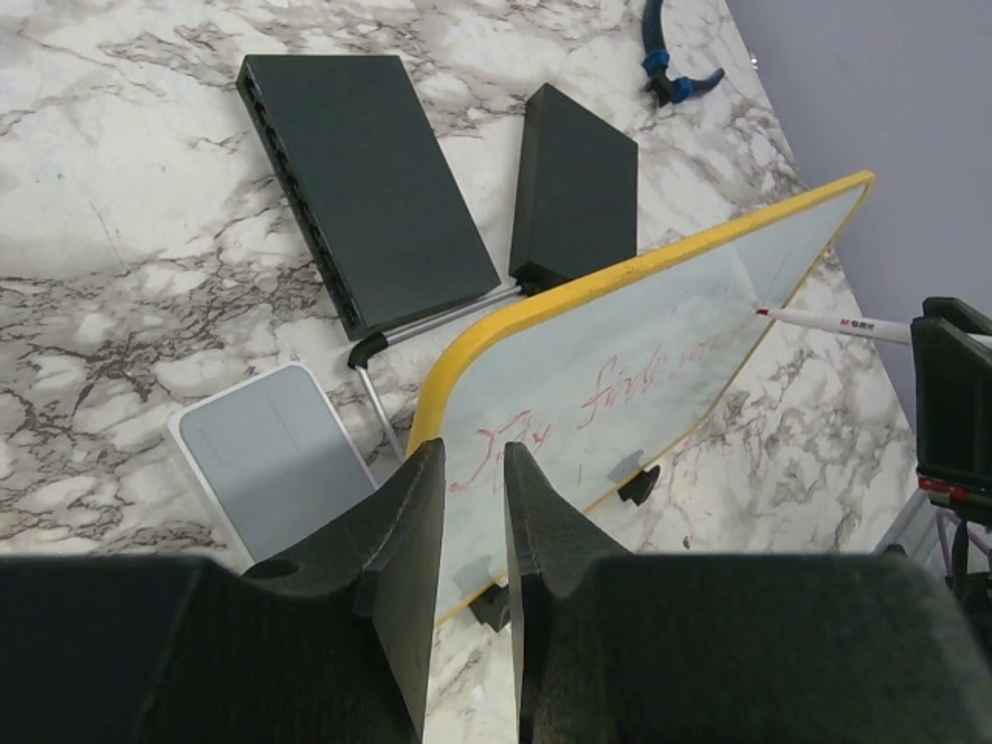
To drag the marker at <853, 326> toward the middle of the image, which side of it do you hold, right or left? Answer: left
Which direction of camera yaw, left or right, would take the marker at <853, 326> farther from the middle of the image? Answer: left
